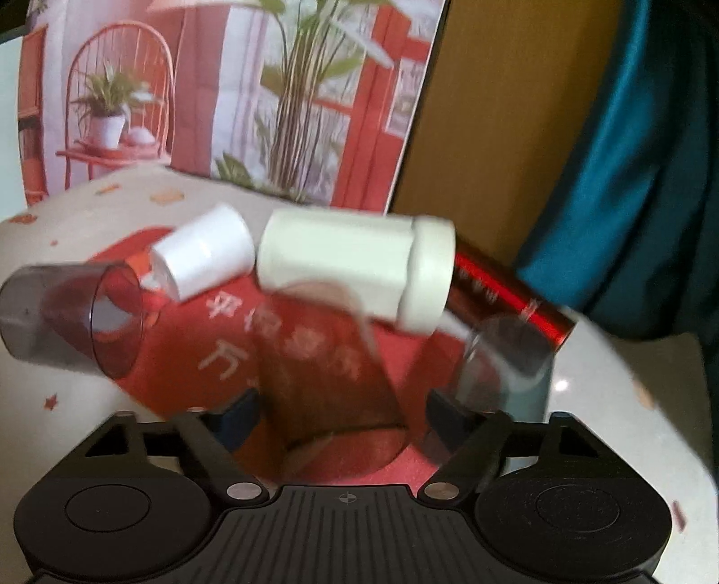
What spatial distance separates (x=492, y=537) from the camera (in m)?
0.04

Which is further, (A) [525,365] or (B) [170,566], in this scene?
(A) [525,365]

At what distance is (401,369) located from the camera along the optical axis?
0.23 metres

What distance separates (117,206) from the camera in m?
0.34

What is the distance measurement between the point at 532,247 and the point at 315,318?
333 millimetres

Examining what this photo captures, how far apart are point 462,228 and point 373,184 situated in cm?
20.3

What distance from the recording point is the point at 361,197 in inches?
24.04

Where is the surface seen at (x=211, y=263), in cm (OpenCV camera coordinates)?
(-9.4, -3.5, 22.6)

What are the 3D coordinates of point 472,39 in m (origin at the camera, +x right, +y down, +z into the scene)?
(0.196, -0.418, 0.353)

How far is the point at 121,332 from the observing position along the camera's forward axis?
17.3 centimetres

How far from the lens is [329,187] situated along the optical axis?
0.61 metres

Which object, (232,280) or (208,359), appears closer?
(208,359)

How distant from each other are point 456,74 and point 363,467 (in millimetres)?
542

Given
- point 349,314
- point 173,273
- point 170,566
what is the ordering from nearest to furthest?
point 170,566 → point 349,314 → point 173,273

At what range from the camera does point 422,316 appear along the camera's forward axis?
22.1cm

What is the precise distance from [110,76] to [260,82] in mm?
417

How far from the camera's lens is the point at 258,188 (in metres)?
0.64

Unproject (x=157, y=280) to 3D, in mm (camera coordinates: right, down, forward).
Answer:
(-148, -27, 237)

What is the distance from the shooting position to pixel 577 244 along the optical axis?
324 mm

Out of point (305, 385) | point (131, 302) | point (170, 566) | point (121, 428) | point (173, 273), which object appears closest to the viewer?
point (170, 566)

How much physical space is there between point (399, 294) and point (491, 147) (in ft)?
1.08

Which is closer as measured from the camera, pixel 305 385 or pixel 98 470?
pixel 98 470

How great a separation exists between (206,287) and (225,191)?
0.796 ft
